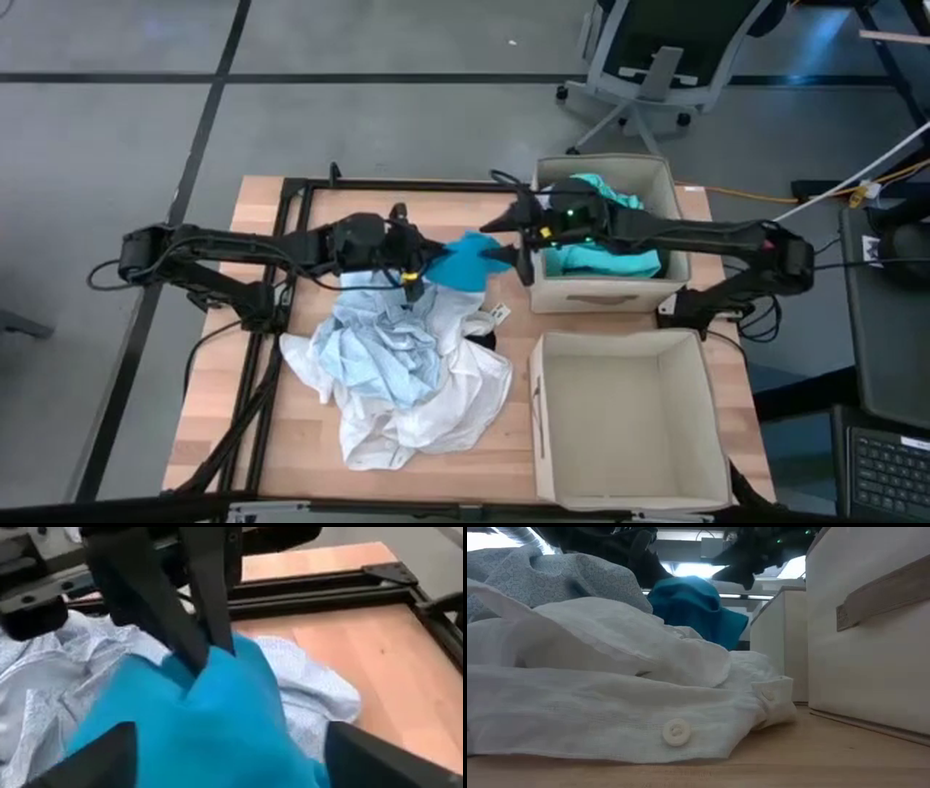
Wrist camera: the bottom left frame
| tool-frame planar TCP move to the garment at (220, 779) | left by 0.001 m, down by 0.027 m |
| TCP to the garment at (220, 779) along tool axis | 0.025 m |
